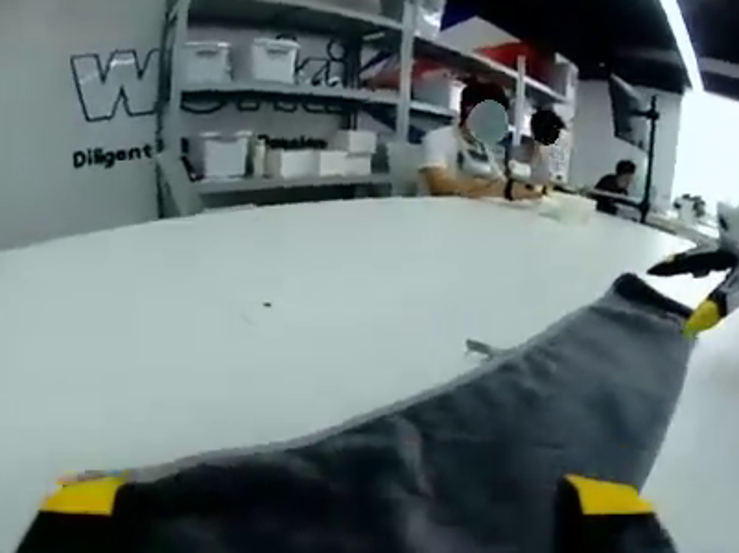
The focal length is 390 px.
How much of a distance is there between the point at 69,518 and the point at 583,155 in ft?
20.615

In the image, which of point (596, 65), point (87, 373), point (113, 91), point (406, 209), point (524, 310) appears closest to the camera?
point (87, 373)

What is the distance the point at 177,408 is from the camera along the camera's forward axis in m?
0.246

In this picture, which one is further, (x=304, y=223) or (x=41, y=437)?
(x=304, y=223)

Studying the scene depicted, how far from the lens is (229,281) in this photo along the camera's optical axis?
484 mm

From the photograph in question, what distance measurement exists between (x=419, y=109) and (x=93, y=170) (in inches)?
91.35

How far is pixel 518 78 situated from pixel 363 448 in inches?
158.58

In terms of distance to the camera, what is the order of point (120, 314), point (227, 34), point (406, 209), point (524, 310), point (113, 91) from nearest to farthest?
point (120, 314)
point (524, 310)
point (406, 209)
point (113, 91)
point (227, 34)

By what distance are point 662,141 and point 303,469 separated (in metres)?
6.271

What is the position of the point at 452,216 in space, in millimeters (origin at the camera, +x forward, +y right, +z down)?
(1009, 220, -161)

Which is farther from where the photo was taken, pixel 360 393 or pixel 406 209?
pixel 406 209

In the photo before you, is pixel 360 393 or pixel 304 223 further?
pixel 304 223

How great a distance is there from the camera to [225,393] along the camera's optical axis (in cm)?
26.9

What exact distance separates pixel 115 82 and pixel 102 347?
7.656ft

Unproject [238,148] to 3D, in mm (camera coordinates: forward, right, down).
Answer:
(2054, -744, -746)

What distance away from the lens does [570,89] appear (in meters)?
4.414

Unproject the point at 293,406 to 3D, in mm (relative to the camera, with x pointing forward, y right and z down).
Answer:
(264, -55, 93)

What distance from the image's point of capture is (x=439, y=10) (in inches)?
96.68

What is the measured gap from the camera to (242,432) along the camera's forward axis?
9.18 inches

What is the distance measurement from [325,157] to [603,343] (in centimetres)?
217.6

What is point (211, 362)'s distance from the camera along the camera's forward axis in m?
0.307

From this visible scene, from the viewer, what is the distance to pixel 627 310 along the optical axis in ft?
1.324

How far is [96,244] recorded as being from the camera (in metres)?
0.633
